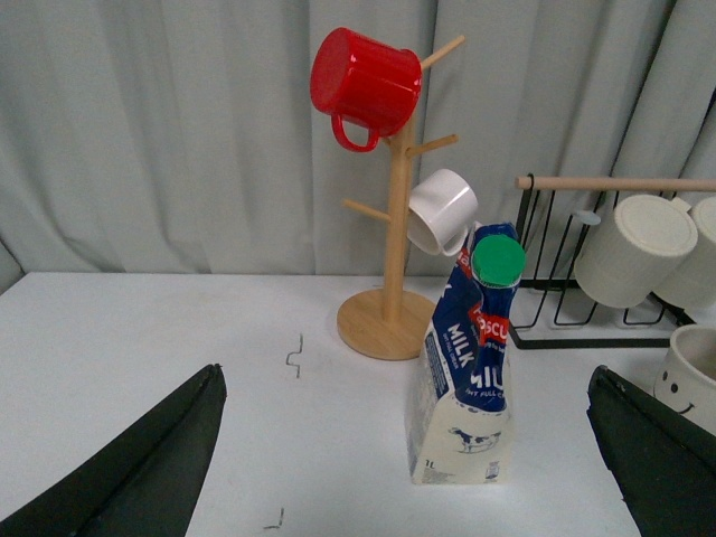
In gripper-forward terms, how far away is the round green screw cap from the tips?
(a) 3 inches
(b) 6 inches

b

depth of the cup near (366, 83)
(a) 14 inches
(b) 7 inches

a

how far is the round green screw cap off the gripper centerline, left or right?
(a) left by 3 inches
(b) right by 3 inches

b

